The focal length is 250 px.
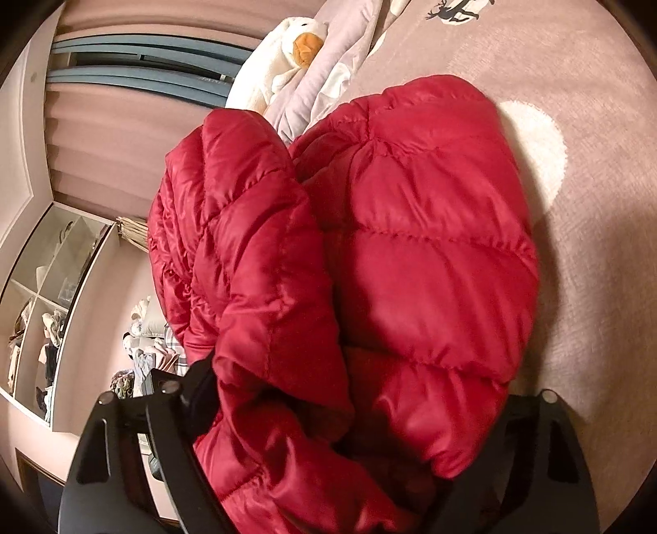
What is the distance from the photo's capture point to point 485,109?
0.085m

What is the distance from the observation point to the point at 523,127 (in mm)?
74

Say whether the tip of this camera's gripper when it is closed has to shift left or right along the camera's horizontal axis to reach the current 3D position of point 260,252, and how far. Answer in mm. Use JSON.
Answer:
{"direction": "left", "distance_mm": 24}

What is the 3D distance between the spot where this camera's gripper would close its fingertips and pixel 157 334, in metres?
1.688

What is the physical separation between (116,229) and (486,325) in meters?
2.303

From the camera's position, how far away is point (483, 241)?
73 mm

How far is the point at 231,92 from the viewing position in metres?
0.598

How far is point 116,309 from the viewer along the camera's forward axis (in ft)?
4.595

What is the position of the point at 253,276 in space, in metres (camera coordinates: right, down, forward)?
(-0.025, 0.003, 0.081)

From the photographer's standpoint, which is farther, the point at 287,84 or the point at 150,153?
the point at 150,153

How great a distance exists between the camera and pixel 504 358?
61 millimetres

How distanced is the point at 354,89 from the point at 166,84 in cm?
131.0

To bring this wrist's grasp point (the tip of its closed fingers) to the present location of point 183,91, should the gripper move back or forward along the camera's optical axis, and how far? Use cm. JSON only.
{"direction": "forward", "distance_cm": 79.6}

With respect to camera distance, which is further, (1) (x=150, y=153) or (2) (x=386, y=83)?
(1) (x=150, y=153)

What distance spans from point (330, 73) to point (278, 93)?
25.3 centimetres

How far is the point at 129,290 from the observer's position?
1.527 metres

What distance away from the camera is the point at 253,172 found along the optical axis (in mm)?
95

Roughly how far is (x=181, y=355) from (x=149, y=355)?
0.189 metres

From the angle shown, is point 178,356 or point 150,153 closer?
point 178,356

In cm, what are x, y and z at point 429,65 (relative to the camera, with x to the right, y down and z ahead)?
(8.2, -16.7, 14.4)

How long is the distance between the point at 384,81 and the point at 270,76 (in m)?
0.482

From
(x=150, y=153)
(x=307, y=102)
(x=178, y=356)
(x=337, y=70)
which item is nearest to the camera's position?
(x=337, y=70)

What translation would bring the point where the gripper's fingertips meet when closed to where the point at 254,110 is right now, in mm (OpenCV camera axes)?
(-208, -476, 448)

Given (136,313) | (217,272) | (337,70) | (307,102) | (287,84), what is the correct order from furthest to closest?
(136,313), (287,84), (307,102), (337,70), (217,272)

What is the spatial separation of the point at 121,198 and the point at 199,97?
41.89 inches

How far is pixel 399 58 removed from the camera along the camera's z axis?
0.621 feet

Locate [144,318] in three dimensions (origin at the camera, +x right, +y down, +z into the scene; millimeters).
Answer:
(-1267, 340, 1366)
